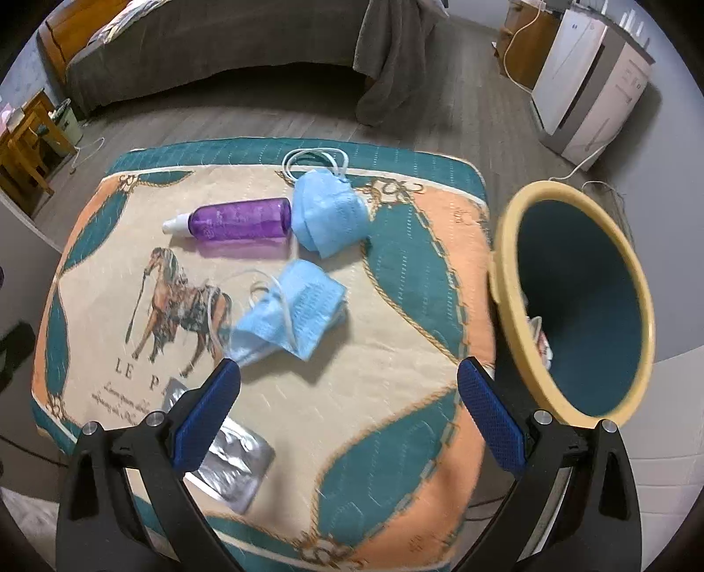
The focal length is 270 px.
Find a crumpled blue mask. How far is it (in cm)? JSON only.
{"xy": [291, 317], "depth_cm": 16.2}
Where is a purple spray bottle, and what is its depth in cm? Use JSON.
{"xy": [240, 225], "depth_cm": 19.4}
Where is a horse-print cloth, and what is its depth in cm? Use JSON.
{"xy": [396, 374], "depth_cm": 17.3}
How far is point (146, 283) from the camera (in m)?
0.203
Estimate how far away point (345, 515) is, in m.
0.133
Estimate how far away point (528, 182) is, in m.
0.572
